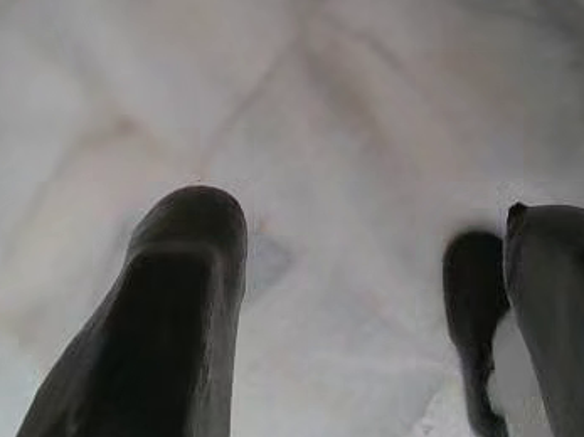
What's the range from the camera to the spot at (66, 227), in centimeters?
72.7 centimeters.
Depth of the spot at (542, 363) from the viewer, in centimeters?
9.1 centimeters.
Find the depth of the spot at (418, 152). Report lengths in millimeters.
664 millimeters.
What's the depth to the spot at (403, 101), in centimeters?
66.7 centimeters.
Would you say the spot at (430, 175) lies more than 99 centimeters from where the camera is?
No.
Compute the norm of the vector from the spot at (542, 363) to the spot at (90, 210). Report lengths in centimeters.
67.5 centimeters.
